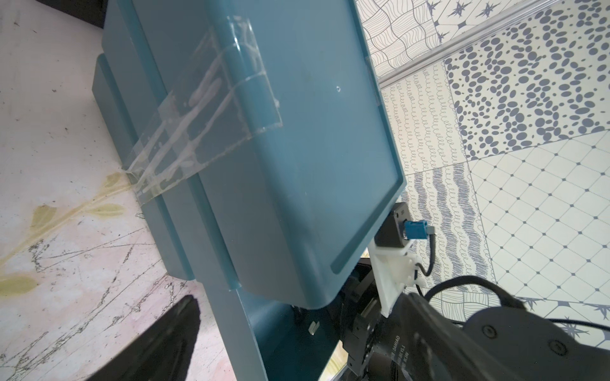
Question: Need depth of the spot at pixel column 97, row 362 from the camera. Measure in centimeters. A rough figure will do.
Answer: 20

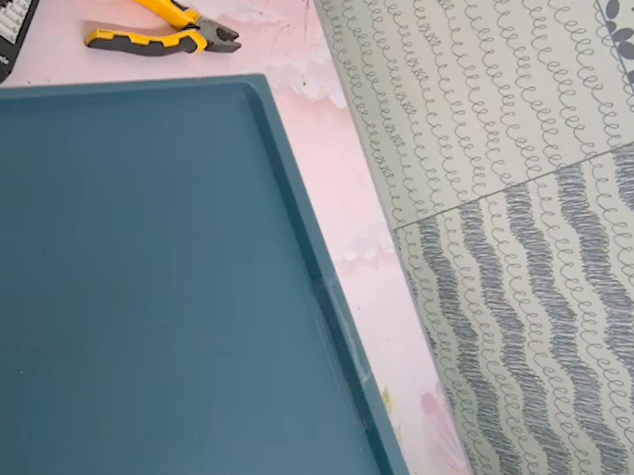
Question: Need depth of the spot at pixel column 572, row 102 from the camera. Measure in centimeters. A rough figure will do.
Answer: 70

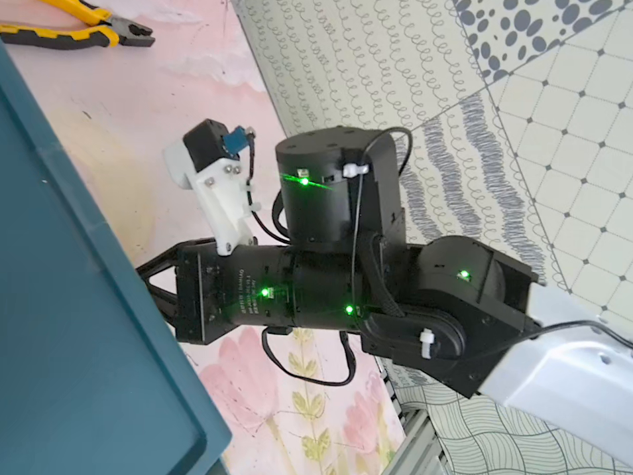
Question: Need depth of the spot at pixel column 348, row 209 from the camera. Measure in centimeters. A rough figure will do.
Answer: 27

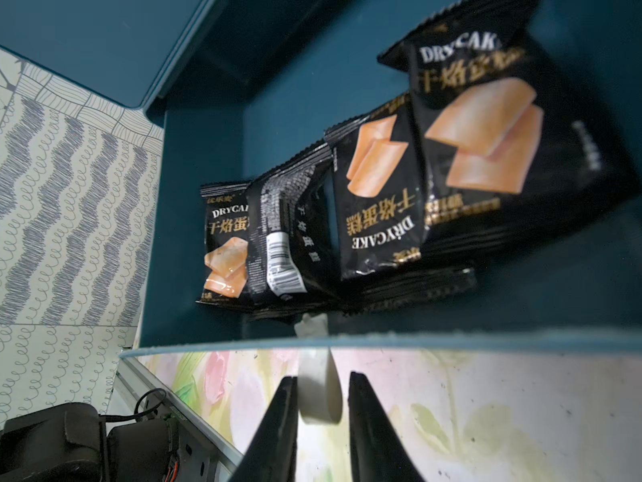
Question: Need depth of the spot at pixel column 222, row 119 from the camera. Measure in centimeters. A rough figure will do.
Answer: 18

